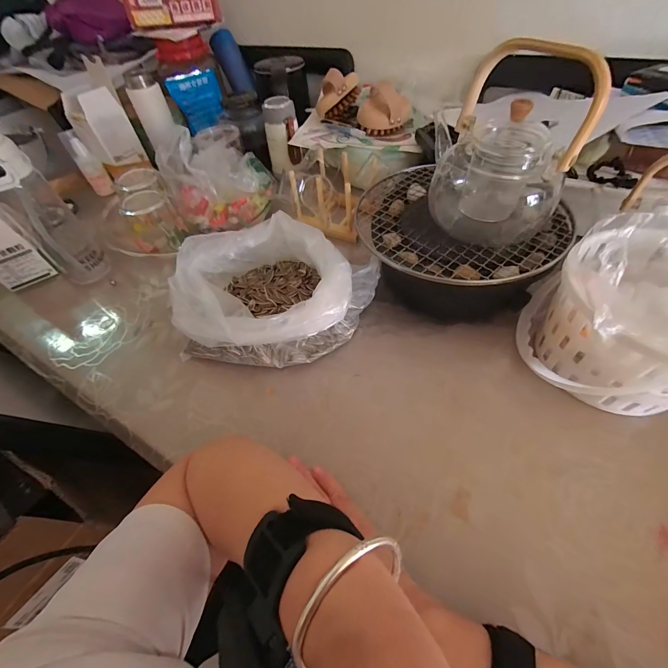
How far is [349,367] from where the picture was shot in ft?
1.313

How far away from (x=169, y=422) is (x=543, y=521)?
1.311 ft

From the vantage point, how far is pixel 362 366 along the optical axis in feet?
1.309

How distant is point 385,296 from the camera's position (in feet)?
1.531

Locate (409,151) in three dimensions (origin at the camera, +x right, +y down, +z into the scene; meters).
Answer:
(0.142, -0.343, 0.595)

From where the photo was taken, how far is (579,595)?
254 millimetres

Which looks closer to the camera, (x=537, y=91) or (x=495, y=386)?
(x=495, y=386)

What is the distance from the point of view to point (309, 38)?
864 millimetres

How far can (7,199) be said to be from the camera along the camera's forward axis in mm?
460

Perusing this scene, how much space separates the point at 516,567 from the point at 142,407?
425 mm

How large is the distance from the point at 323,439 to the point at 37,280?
62.4cm

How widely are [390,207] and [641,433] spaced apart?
1.305 ft

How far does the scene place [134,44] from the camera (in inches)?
34.06

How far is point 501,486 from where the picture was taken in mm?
302

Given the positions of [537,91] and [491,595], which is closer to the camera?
[491,595]

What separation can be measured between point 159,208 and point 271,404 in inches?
16.69

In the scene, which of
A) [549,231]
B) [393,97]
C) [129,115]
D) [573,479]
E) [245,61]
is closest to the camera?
[573,479]

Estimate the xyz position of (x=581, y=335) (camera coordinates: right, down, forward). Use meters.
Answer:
(0.241, 0.002, 0.308)

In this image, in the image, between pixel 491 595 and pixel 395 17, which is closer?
pixel 491 595

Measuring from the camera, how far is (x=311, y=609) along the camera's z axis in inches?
4.82

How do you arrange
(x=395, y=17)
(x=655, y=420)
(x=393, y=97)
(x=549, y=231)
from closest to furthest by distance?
(x=655, y=420)
(x=549, y=231)
(x=393, y=97)
(x=395, y=17)

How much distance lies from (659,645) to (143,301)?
688 millimetres

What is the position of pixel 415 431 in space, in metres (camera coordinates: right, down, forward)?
(0.087, 0.104, 0.339)
